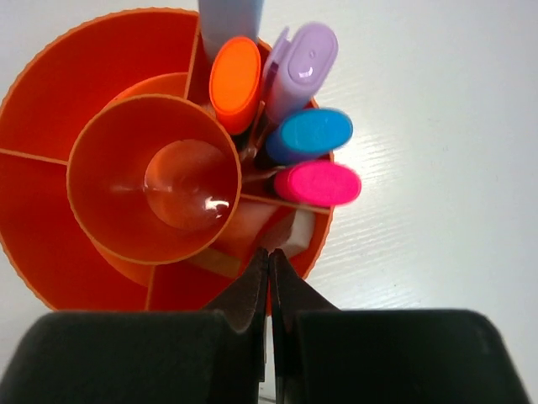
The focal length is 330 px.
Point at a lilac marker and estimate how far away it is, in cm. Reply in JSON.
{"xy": [298, 66], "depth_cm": 9.6}
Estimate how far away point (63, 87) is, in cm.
15.8
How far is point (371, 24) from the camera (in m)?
0.24
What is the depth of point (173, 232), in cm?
17.9
